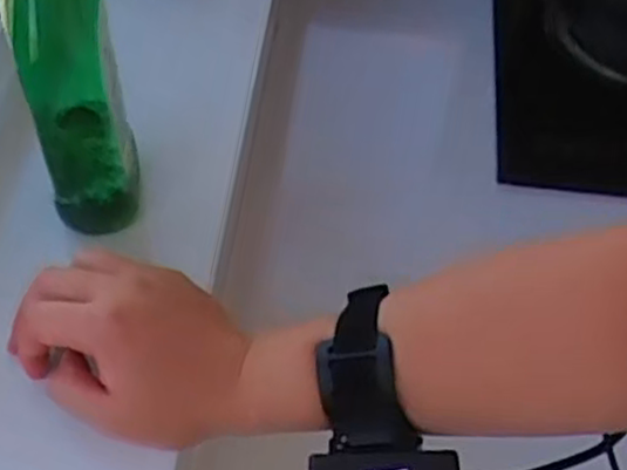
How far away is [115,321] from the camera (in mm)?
393

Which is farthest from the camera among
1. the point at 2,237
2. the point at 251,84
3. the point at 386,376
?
the point at 251,84

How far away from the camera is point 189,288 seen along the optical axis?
1.440ft

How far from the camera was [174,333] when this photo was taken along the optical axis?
0.404 m

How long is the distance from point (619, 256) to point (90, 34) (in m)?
0.261

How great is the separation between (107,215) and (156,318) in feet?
0.327

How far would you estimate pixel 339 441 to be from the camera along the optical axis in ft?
1.340

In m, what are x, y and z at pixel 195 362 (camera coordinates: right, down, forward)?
(-0.057, 0.062, 0.404)

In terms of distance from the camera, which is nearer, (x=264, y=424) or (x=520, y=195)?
(x=264, y=424)

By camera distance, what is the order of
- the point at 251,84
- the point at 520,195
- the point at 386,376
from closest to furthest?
the point at 386,376 < the point at 520,195 < the point at 251,84

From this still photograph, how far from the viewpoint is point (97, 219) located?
1.576ft

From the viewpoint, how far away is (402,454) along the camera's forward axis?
398mm

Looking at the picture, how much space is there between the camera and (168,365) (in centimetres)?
40.0

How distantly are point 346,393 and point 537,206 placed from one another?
0.468 metres

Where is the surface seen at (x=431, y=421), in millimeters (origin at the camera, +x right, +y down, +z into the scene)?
(56, 88, 405)

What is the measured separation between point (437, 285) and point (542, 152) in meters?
0.533

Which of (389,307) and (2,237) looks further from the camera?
(2,237)

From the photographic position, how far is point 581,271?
1.237 feet

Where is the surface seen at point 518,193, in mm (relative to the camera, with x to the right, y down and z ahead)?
(189, -38, 800)

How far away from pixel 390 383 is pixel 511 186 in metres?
0.441

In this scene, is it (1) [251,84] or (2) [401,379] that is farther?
(1) [251,84]

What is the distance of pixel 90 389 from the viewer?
39.9 centimetres

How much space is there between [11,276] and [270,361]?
0.871ft
